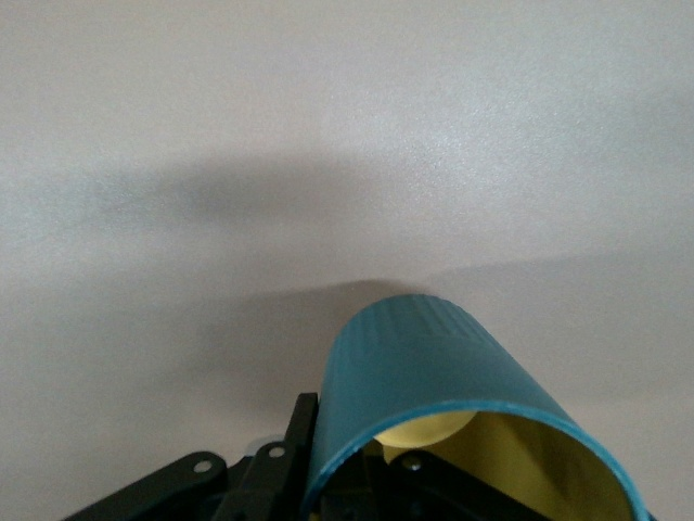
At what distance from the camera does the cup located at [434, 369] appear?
Its depth is about 115 mm.
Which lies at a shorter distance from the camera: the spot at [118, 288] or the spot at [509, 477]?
It's the spot at [509, 477].
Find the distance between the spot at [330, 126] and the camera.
The spot at [330, 126] sits about 201 mm away.
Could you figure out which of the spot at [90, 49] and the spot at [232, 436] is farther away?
The spot at [232, 436], by depth.
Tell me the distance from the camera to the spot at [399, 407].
100 mm or so.
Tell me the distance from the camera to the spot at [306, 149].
204 mm.
